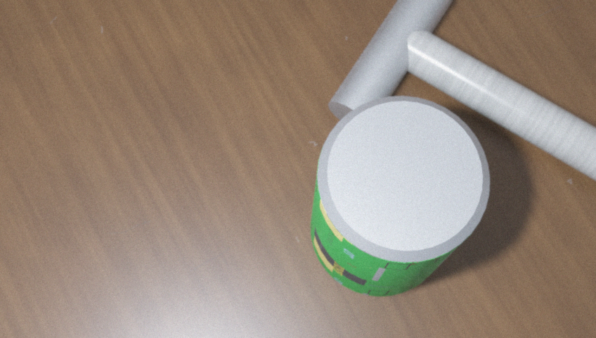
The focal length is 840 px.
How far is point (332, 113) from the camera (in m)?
0.474
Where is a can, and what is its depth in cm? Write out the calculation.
Pixel: (396, 193)
Edges: (330, 132), (451, 253)
Apparent size = √((451 - 330)² + (253 - 132)²) = 171 px
Real size ≈ 7.2 cm
Distance = focal length · real size / apparent size = 840 · 7.2 / 171 = 35.4 cm
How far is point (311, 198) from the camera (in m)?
0.465
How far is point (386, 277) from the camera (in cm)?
38.7
